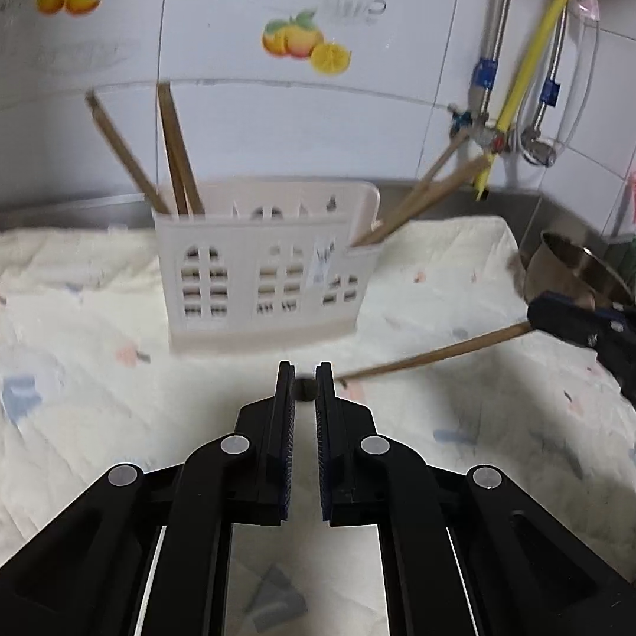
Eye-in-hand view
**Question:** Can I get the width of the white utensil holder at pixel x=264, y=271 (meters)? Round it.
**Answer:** 0.19

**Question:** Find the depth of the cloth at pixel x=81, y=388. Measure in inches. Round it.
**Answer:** 10

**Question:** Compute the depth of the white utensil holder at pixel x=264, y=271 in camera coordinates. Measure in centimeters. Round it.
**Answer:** 29

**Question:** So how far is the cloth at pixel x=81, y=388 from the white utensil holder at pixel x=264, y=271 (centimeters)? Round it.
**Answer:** 19

